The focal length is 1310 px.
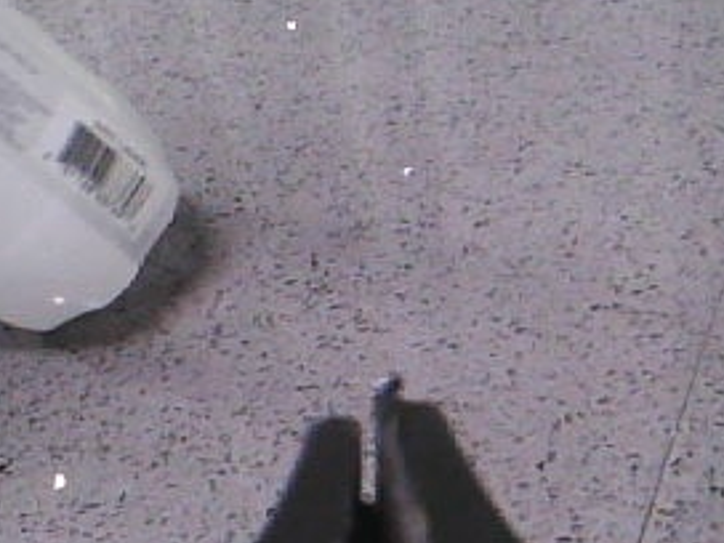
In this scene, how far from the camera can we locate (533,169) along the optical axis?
0.416m

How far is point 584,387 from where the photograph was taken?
0.347m

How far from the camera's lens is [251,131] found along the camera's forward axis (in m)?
0.453

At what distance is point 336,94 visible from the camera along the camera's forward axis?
46.3cm

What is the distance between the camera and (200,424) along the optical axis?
0.355 metres

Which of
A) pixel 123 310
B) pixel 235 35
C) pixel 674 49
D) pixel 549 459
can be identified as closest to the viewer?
pixel 549 459

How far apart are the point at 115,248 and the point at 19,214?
2.8cm

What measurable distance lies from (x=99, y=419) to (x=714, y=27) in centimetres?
25.4

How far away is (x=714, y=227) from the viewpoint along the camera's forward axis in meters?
0.385

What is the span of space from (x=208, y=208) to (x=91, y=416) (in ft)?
0.290

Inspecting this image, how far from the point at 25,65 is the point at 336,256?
110mm

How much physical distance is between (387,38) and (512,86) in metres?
0.059

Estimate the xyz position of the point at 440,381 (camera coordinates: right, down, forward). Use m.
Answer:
(0.021, 0.029, 0.354)

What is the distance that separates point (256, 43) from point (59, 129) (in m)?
0.164

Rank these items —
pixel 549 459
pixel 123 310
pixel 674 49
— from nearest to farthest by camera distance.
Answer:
pixel 549 459 < pixel 123 310 < pixel 674 49

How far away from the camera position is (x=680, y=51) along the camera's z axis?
1.487 feet

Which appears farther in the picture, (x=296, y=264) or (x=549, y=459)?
(x=296, y=264)

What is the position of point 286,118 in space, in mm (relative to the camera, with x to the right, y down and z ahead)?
(-27, -54, 456)

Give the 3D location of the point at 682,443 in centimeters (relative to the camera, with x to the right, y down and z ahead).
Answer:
(7.9, 4.2, 33.0)

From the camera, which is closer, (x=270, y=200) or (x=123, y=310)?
(x=123, y=310)

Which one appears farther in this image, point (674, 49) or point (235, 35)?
point (235, 35)

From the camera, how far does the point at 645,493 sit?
320mm

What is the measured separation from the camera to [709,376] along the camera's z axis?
0.343 meters
